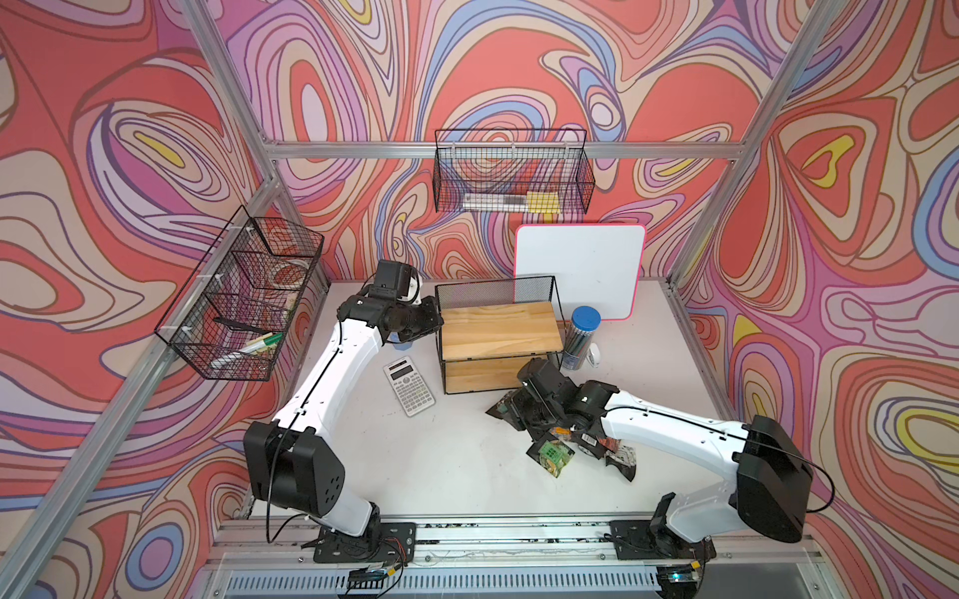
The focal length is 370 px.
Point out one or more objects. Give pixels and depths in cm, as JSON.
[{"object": "white floral black tea bag", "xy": [625, 458], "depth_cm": 84.9}, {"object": "blue-lidded pencil tube", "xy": [584, 320], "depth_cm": 87.0}, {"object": "white board pink frame", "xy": [599, 266], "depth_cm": 99.2}, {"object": "white scientific calculator", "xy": [412, 393], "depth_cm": 95.0}, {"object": "white strip box in basket", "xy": [476, 201], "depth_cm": 82.9}]
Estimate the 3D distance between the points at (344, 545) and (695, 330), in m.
1.11
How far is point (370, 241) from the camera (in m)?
1.15
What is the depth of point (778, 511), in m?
0.41
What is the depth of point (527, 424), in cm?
71.1
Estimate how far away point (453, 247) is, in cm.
115.8
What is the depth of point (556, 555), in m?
0.74
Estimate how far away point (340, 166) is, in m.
0.96
